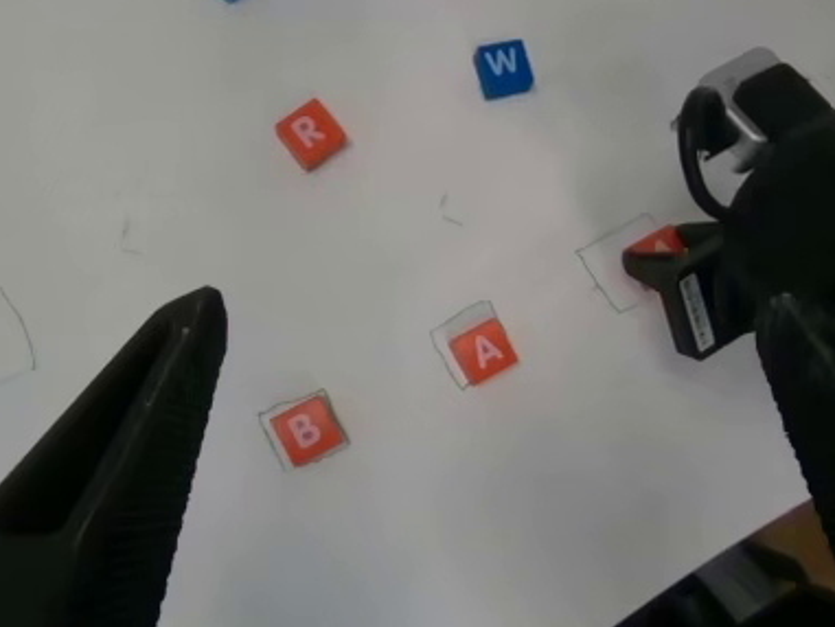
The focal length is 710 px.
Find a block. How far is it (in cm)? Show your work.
Pixel: (500, 60)
Edges: (497, 45), (510, 96)
Apparent size = sqrt((510 - 497)^2 + (96 - 45)^2) = 53 px
True size ≈ 3.2 cm
Depth = focal length * true size / apparent size = 710 * 3.2 / 53 = 42.9 cm
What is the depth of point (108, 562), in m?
0.082
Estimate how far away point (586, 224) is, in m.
0.448
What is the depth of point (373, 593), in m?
0.398
